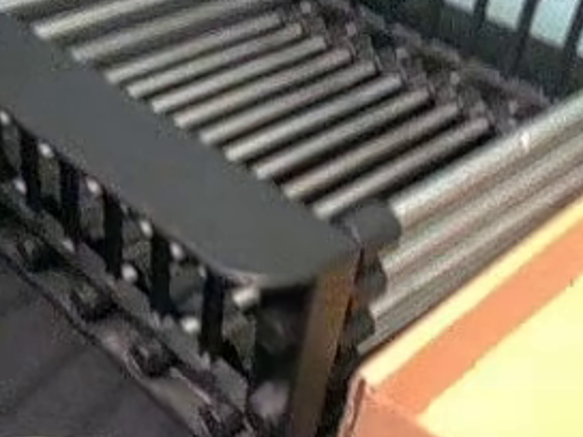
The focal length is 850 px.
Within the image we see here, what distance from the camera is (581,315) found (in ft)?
1.005

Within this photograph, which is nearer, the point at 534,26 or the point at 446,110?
the point at 446,110

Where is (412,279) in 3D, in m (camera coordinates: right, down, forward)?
(0.033, 0.017, 0.241)

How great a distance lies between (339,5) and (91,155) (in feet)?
0.921

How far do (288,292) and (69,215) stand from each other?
110 mm

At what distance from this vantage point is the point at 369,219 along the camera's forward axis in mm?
204

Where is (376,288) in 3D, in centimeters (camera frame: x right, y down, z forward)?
(2.1, 1.8, 21.5)

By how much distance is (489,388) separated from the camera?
27.3cm

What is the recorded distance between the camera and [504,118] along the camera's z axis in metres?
0.391

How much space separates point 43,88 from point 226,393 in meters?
0.097

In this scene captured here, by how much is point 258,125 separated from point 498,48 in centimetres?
17.2

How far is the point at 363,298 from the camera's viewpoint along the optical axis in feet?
0.703

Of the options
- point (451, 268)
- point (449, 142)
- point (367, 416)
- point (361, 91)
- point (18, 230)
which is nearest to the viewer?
point (367, 416)

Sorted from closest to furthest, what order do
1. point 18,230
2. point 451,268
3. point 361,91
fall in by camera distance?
point 451,268, point 18,230, point 361,91

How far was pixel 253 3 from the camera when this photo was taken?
43.5 cm

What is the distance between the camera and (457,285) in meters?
0.262

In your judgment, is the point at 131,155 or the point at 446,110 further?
the point at 446,110

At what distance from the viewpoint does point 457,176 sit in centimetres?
22.8

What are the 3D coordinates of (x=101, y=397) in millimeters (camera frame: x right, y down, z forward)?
(-58, 55, 252)

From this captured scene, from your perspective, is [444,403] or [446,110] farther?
[446,110]

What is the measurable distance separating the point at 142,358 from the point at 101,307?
0.029 m

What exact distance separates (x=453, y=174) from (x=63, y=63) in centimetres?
11.0

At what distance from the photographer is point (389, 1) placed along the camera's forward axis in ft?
1.431
